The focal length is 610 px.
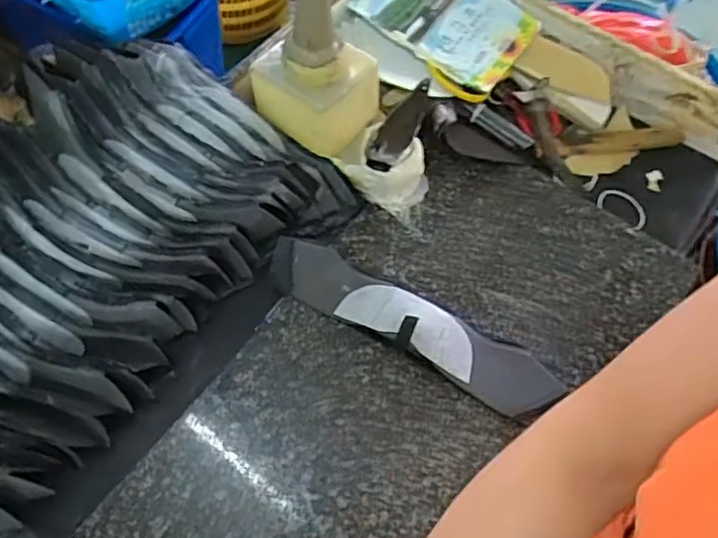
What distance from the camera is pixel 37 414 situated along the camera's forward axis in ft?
1.734

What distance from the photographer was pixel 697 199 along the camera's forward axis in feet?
2.433

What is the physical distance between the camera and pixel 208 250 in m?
0.624

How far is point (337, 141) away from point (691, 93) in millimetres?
414

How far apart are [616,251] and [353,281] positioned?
0.973 feet

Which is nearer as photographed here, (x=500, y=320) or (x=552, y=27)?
(x=500, y=320)

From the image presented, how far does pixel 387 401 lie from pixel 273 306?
0.508ft

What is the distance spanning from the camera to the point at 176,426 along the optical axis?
0.590 meters

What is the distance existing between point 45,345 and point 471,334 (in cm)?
41.0

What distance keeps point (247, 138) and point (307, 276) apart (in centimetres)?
16.4

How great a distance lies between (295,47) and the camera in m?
0.615

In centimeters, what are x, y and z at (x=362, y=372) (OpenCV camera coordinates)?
(0.2, 10.5, 62.8)

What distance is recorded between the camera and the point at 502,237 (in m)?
0.701

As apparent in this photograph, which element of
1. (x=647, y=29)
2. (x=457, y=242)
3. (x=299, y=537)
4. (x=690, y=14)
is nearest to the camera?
(x=299, y=537)

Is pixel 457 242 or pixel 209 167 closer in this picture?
pixel 209 167

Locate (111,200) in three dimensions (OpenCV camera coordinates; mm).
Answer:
(-234, -65, 554)

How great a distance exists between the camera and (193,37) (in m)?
1.338

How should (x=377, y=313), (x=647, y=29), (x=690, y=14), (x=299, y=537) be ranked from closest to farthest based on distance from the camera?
(x=299, y=537)
(x=377, y=313)
(x=647, y=29)
(x=690, y=14)

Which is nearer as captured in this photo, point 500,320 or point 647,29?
point 500,320

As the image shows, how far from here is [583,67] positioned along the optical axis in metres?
0.765

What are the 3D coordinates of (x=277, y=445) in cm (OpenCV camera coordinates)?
(-8.0, 17.0, 58.9)

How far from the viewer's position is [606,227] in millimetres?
714

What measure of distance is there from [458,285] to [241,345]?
244 mm
